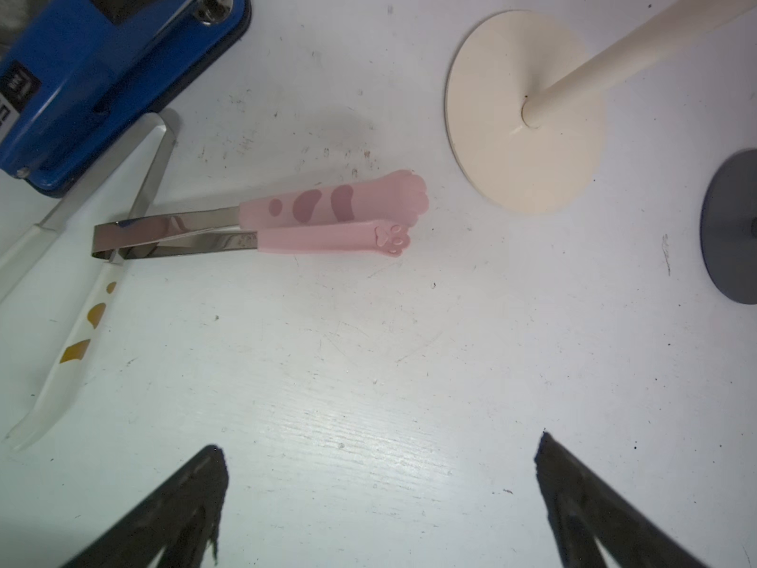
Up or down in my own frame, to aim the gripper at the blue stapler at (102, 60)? up
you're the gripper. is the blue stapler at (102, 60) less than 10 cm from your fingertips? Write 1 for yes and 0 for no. 0
